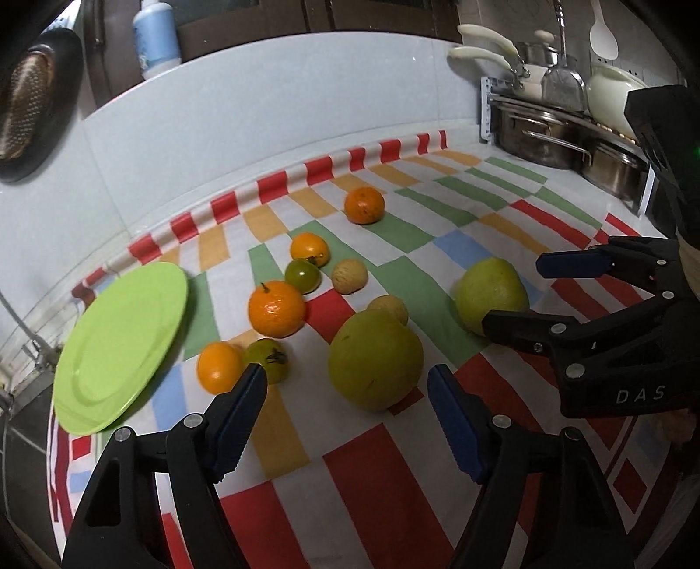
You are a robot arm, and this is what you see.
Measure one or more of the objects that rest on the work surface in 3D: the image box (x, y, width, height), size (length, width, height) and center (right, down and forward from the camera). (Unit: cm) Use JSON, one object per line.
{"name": "large green fruit", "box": [328, 310, 96, 101], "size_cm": [3.9, 3.8, 4.8], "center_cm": [1.3, 4.4, 12.8]}

